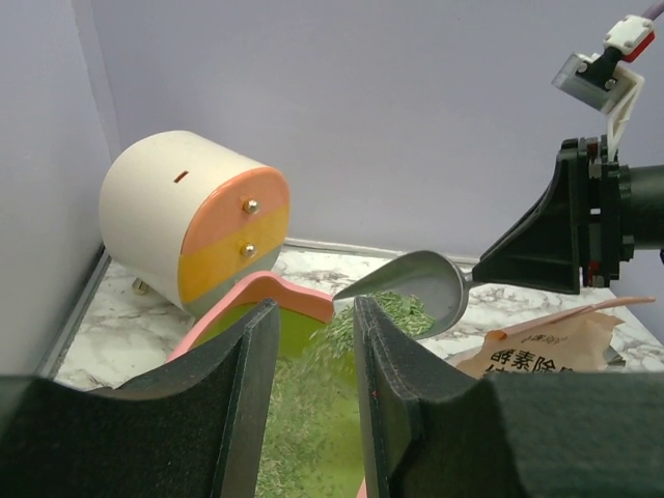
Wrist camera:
> quick check: the scoop at pixel (x=422, y=274) left or right of the tool tip
Right
